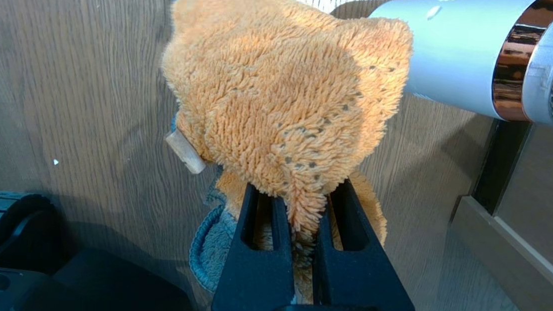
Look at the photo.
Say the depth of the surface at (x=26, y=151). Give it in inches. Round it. about 17 inches
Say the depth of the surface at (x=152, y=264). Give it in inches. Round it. about 20 inches
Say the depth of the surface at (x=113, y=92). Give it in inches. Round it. about 16 inches
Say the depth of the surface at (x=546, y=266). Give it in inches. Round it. about 12 inches
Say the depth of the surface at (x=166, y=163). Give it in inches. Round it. about 17 inches
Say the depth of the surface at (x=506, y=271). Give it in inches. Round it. about 13 inches
